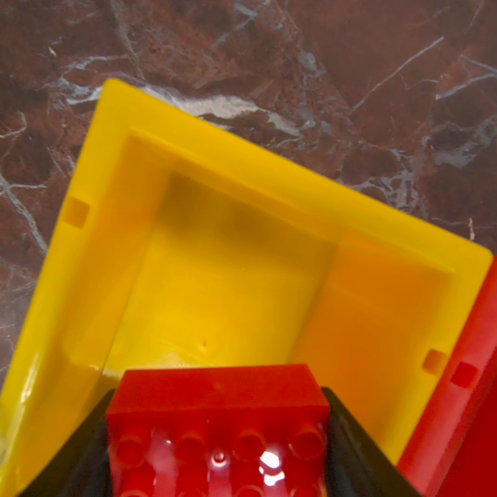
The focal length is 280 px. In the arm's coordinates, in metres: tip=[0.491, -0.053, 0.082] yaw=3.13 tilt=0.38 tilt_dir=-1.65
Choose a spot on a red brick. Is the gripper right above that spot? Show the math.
Red brick: pixel (217, 404)
Where the gripper would land: (217, 408)
Gap right in the image ≈ 0.000 m
Gap up in the image ≈ 0.018 m
Image right, in the arm's axes = (cos(yaw), sin(yaw)) = (cos(3.13), sin(3.13)) = (-1.000, 0.012)
Image up, in the arm's axes = (-sin(yaw), cos(yaw)) = (-0.012, -1.000)
Move = gap right · image right + gap up · image up = 0.000 · (-1.000, 0.012) + 0.018 · (-0.012, -1.000) = (0.000, -0.018) m
Goal = tip + move = (0.491, -0.053) + (0.000, -0.018) = (0.491, -0.071) m
Distance to move = √(0.000² + (-0.018)²) = 0.018 m
Lined up (within 0.02 m)? 0.018 < 0.02, so yes
